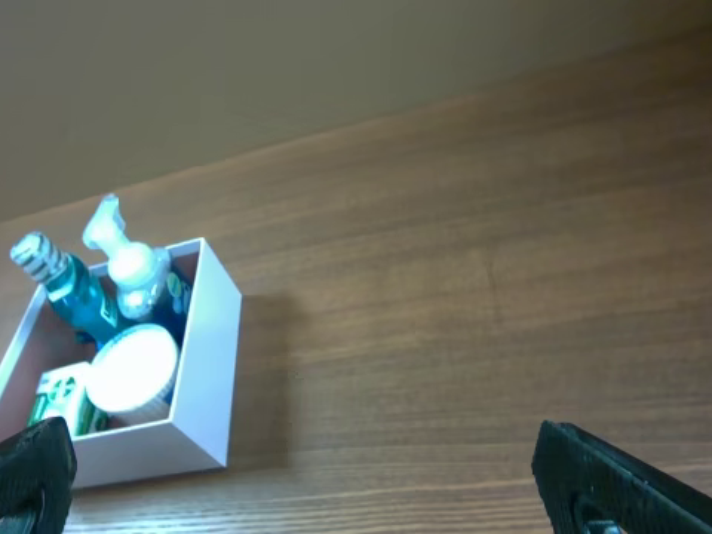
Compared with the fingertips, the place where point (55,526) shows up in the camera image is lower.
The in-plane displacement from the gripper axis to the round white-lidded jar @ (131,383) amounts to 15.1 centimeters to the left and 17.8 centimeters down.
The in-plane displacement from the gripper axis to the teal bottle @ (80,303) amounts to 20.4 centimeters to the left and 12.9 centimeters down.
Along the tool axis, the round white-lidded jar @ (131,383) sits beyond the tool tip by 24.2 centimeters.
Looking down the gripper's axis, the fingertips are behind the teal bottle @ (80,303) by 28.8 centimeters.
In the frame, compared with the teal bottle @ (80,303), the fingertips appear lower.
